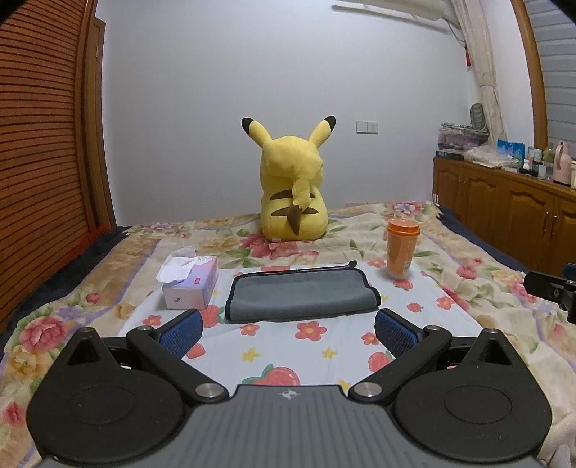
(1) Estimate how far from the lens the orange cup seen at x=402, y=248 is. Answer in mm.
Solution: It's roughly 583 mm from the lens.
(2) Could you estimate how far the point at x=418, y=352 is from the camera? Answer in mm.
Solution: About 77 mm from the camera.
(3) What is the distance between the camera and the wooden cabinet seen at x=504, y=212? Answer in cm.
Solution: Its depth is about 119.0 cm.
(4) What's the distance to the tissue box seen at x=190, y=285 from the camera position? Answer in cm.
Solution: I'd say 50.9 cm.
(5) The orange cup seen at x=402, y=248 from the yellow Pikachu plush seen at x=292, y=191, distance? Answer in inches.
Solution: Roughly 16.1 in.
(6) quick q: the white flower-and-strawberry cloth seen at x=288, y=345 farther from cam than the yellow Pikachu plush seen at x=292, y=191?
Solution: no
